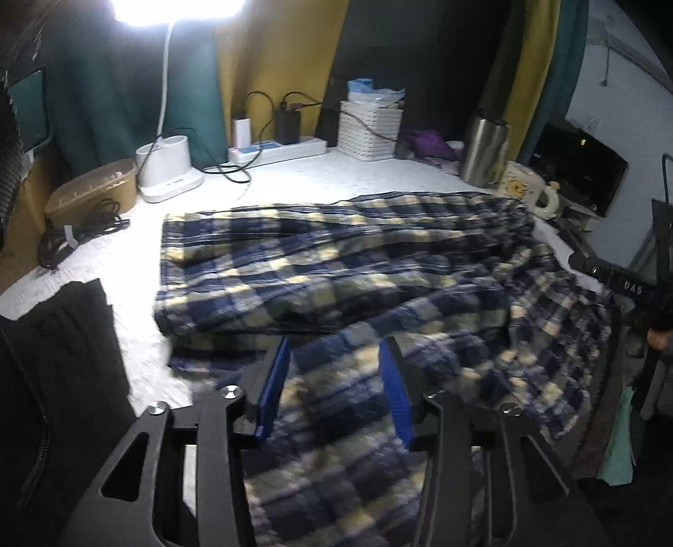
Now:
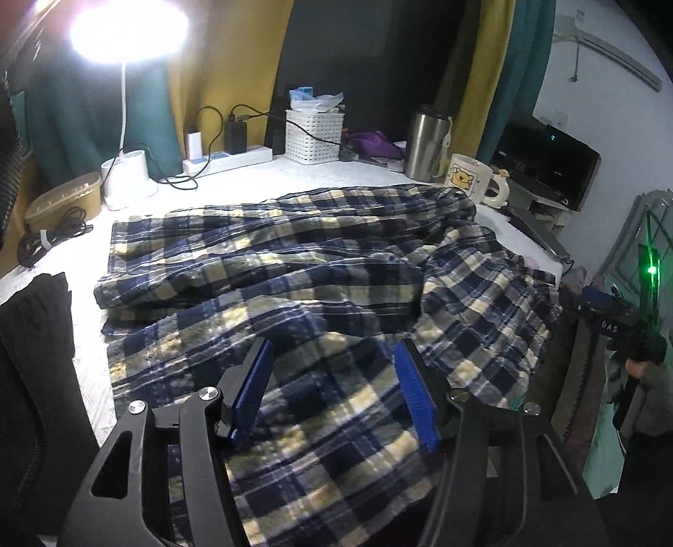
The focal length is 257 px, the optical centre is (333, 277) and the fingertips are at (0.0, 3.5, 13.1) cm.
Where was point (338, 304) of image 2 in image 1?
[460, 335]
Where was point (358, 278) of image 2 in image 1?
[470, 305]
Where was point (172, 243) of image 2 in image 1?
[241, 249]
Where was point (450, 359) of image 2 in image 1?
[540, 383]
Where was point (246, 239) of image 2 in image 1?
[332, 249]
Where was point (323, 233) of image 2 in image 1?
[412, 246]
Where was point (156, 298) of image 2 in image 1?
[245, 325]
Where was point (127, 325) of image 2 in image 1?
[202, 356]
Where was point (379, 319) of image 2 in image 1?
[487, 347]
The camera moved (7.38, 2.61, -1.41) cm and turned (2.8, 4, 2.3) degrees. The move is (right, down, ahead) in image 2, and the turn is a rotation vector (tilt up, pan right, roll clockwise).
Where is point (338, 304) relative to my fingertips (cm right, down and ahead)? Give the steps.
Same point in image 1: (460, 335)
Lens distortion: too large to triangulate
Depth by eye: about 17.6 cm
Right of the camera = (x - centre x) * depth / focal length = (338 - 333) * 17.6 / 257 = 0.3 cm
Down from the camera = (y - centre y) * depth / focal length = (304 - 277) * 17.6 / 257 = 1.8 cm
Offset = (right, down, depth) - fingertips = (0.3, 1.8, 17.6) - (0.0, 3.5, 13.1) = (0.3, -1.7, 4.5) cm
If I closed now, would that point be between the fingertips? no
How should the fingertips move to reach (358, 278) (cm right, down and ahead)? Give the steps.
Same point in image 1: (470, 305)
Lens distortion: too large to triangulate
Depth by eye: about 19.4 cm
Right of the camera = (x - centre x) * depth / focal length = (358 - 333) * 19.4 / 257 = 1.9 cm
Down from the camera = (y - centre y) * depth / focal length = (278 - 277) * 19.4 / 257 = 0.1 cm
Offset = (right, down, depth) - fingertips = (1.9, 0.1, 19.4) - (0.0, 3.5, 13.1) = (1.9, -3.4, 6.3) cm
If I closed now, would that point be between the fingertips? no
